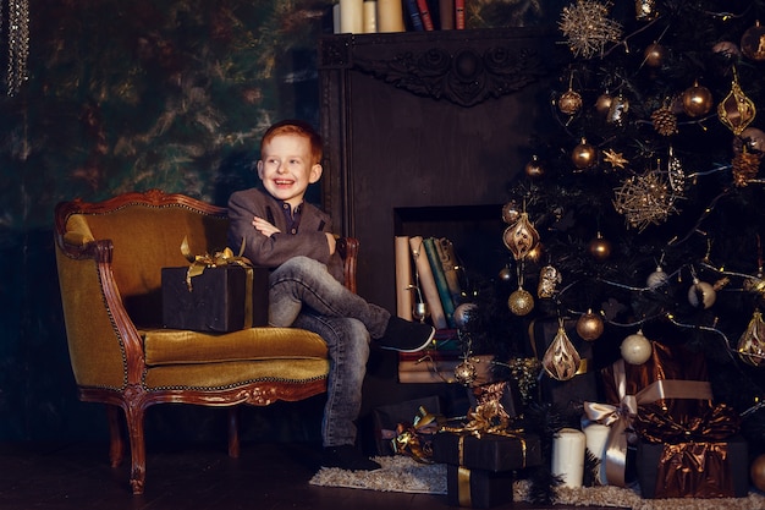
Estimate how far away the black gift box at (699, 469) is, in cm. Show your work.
Edge pixels: (636, 471), (748, 468)
Physical span ≈ 32.9 cm
Span in pixels = √((748 - 636)² + (471 - 468)²) = 112 px
Focal length ≈ 1020 px
Distance from the camera = focal length × physical span / span in pixels = 1020 × 32.9 / 112 = 299.6 cm
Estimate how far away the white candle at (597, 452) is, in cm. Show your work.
Edge pixels: (603, 424), (599, 483)
Physical span ≈ 18.6 cm
Span in pixels = √((603 - 599)² + (483 - 424)²) = 59 px
Distance from the camera = focal length × physical span / span in pixels = 1020 × 18.6 / 59 = 321.6 cm
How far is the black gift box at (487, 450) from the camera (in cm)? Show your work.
Edge pixels: (433, 450), (541, 455)
Physical span ≈ 31.4 cm
Span in pixels = √((541 - 433)² + (455 - 450)²) = 108 px
Distance from the camera = focal length × physical span / span in pixels = 1020 × 31.4 / 108 = 296.6 cm
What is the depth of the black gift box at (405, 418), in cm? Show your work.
Edge pixels: (373, 431), (441, 416)
Physical span ≈ 25.7 cm
Span in pixels = √((441 - 373)² + (431 - 416)²) = 70 px
Distance from the camera = focal length × physical span / span in pixels = 1020 × 25.7 / 70 = 374.5 cm
